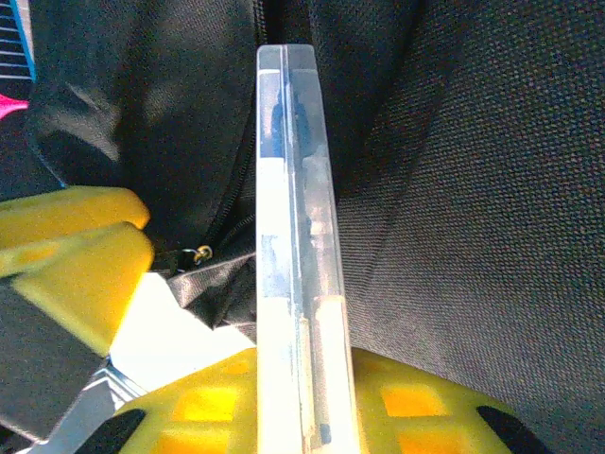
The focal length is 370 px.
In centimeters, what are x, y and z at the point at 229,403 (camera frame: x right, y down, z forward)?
(-1.3, 3.0, 6.5)

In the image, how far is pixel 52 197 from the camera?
0.490 ft

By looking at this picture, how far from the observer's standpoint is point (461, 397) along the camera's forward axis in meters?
0.068

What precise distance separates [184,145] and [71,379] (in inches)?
3.85

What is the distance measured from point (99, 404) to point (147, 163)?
26.88 inches

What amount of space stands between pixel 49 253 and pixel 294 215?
7.9 centimetres

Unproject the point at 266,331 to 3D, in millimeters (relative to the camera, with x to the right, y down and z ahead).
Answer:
(-7, 18, 67)

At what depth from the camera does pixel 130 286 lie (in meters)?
0.122

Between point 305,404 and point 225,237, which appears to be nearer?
point 305,404

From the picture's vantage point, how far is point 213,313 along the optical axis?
0.176m

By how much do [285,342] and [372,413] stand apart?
0.065 feet

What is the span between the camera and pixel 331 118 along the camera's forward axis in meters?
0.123

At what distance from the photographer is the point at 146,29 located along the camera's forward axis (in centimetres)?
14.3

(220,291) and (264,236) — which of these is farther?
(220,291)

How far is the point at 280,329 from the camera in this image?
2.65 inches

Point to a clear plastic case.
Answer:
(294, 237)

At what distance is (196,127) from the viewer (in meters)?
0.154

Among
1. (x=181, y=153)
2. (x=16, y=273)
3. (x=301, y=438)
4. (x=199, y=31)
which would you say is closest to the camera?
(x=301, y=438)
